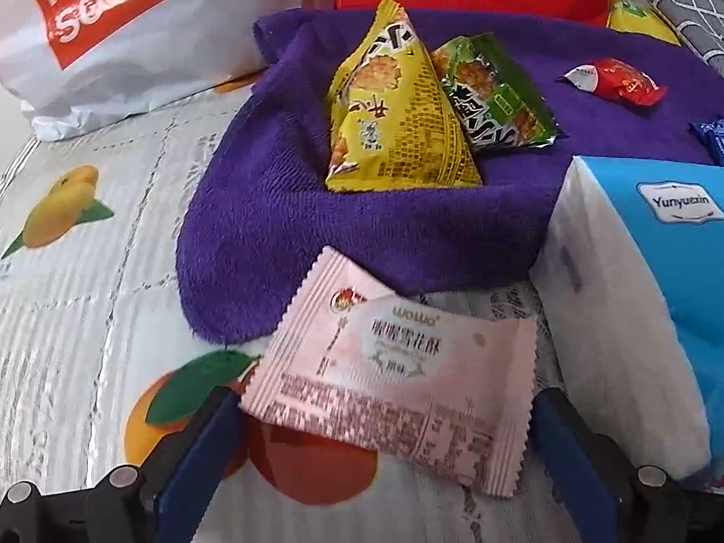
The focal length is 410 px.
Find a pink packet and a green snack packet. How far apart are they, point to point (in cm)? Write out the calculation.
Pink packet: at (359, 364), depth ~ 11.2 cm
Green snack packet: at (499, 106), depth ~ 15.2 cm
Offset across the image ~ 10.8 cm
Depth offset = 15.2 - 11.2 = 4.0 cm
Straight-line distance = sqrt(offset across the image**2 + depth offset**2) = sqrt(10.8**2 + 4.0**2) = 11.5 cm
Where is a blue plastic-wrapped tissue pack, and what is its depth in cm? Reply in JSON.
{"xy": [710, 301], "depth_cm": 6.9}
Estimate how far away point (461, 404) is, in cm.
10.8
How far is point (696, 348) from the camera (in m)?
0.065
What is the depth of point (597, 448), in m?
0.079
